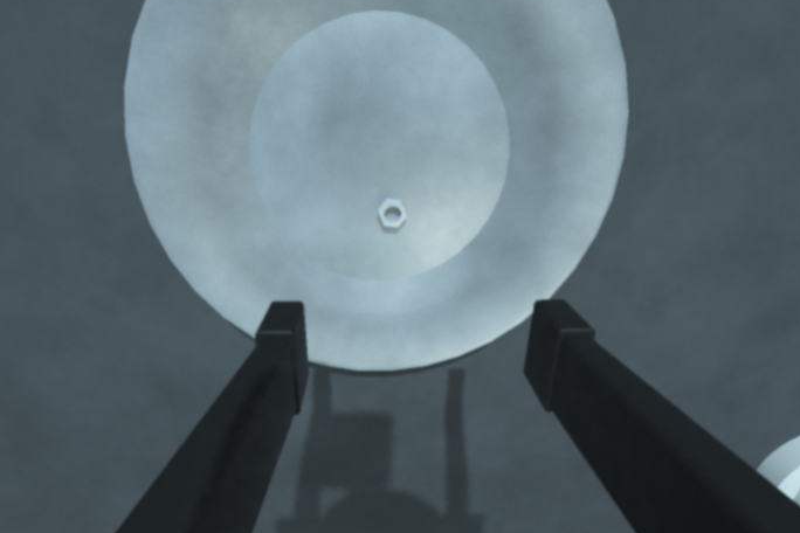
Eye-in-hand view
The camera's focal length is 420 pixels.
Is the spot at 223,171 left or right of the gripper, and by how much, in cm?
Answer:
Left: 8.7cm.
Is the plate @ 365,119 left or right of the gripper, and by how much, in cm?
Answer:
Left: 1.7cm.
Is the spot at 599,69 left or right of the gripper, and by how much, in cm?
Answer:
Right: 8.7cm.
